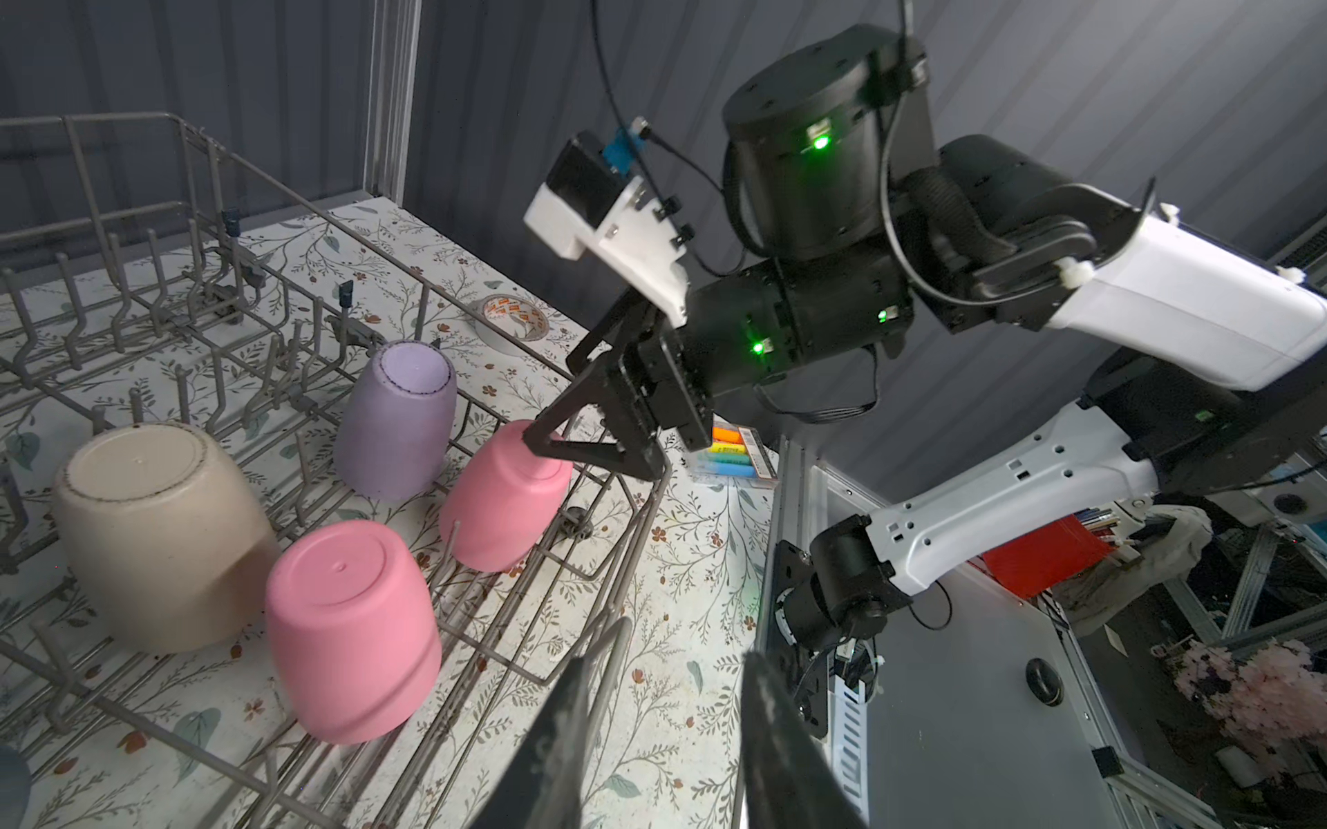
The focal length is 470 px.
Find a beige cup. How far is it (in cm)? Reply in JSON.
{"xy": [163, 525], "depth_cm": 21.0}
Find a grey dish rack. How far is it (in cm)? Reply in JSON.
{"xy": [117, 323], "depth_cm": 38.7}
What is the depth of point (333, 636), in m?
0.213
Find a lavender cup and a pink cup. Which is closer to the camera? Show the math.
Lavender cup: pixel (389, 453), depth: about 32.6 cm
Pink cup: pixel (352, 626), depth: about 21.7 cm
Compare the depths: 21.7 < 32.6
Answer: pink cup
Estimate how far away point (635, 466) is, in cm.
24.5
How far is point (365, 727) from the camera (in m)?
0.253
